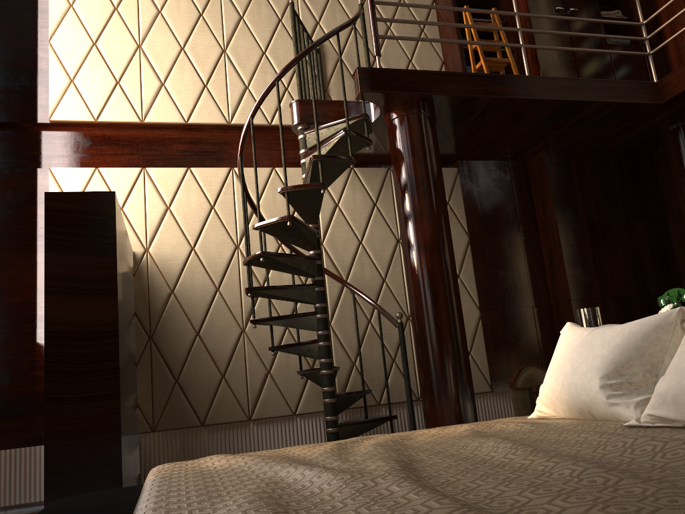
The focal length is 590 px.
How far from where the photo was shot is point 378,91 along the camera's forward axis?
138 inches

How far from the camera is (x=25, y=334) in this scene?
3.69 meters

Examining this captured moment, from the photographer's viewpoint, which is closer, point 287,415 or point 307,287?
point 307,287

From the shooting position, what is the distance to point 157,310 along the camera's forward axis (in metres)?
3.90

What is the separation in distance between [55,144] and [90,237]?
5.61 ft

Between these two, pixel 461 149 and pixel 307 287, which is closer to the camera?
pixel 307 287

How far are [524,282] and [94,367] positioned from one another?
3276 millimetres

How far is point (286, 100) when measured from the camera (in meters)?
4.49

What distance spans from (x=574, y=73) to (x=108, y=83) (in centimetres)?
354

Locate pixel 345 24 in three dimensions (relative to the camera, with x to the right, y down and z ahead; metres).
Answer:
(0.02, -1.45, 3.71)

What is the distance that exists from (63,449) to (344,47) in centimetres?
355

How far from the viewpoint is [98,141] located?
13.6ft

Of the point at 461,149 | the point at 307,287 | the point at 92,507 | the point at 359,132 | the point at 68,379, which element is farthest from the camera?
the point at 461,149

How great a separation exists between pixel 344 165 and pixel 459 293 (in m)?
1.02

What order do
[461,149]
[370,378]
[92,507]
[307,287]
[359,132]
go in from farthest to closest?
[461,149] > [370,378] > [359,132] > [307,287] > [92,507]

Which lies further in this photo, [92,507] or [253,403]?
[253,403]

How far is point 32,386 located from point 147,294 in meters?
0.87

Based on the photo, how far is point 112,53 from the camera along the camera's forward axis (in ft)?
13.8

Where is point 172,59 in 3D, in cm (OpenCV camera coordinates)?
(-124, -144, 433)

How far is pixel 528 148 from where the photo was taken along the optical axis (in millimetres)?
4685

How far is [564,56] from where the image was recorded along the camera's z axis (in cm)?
475

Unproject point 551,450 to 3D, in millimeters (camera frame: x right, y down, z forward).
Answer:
(410, 380, 1163)

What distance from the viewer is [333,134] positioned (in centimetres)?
375
